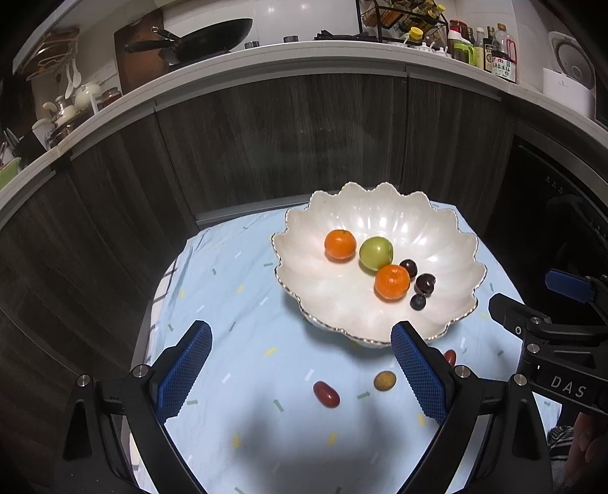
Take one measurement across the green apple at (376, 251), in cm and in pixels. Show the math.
Physical span ~ 5.2 cm
Endpoints: (359, 263), (391, 243)
Apparent span = sqrt((391 - 359)**2 + (263 - 243)**2) = 38 px
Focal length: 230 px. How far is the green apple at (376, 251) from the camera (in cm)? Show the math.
Distance = focal length * physical span / apparent span = 230 * 5.2 / 38 = 31.5 cm
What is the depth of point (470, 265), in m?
0.256
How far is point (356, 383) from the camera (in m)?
0.225
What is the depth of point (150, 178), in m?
0.504
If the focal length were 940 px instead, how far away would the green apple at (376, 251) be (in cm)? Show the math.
Distance = focal length * physical span / apparent span = 940 * 5.2 / 38 = 128.6 cm
